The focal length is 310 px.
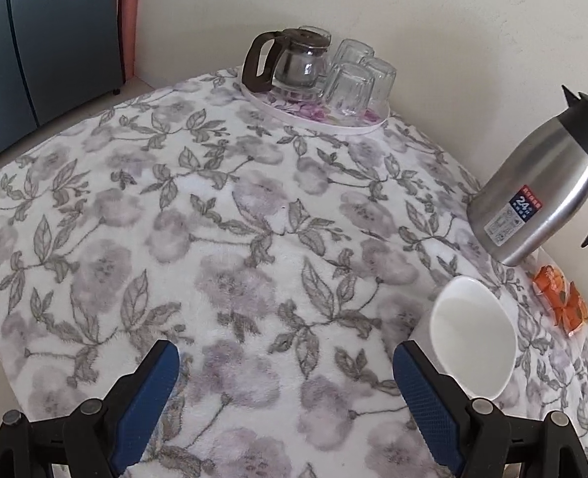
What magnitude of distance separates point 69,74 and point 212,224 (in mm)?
1171

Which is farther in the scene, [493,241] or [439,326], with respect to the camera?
[493,241]

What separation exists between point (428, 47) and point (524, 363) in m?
0.54

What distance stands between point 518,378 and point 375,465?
22.5cm

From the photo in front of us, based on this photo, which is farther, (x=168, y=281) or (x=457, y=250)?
(x=457, y=250)

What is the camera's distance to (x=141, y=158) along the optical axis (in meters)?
0.33

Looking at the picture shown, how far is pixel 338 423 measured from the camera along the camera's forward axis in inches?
8.60

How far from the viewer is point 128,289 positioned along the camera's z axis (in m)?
0.24

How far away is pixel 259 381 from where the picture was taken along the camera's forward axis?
22.6 centimetres

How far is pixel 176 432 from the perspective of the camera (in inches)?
7.33

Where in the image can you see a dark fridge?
[2,44]

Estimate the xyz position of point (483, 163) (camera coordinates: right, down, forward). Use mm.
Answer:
(360, -149, 488)

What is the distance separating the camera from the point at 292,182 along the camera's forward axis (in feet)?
1.19

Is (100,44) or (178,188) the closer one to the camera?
(178,188)

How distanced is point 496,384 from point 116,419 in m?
0.28

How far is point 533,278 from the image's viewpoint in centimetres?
34.4

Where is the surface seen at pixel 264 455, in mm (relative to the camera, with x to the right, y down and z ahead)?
(-21, 167, 192)

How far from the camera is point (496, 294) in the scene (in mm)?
328
